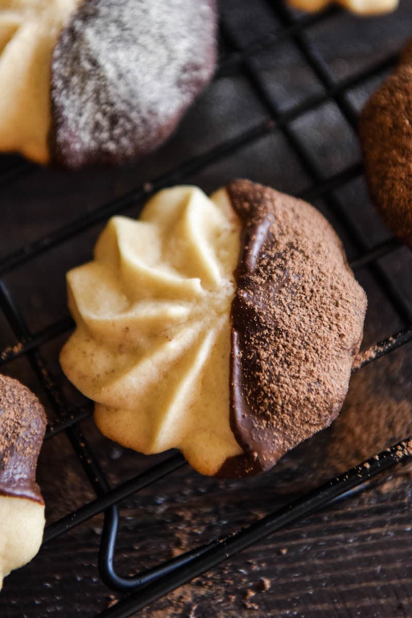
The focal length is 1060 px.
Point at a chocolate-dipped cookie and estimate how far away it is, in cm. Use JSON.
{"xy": [216, 326], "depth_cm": 17.8}
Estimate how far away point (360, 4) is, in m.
0.21
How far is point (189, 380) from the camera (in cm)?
17.9
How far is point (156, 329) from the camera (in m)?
0.18
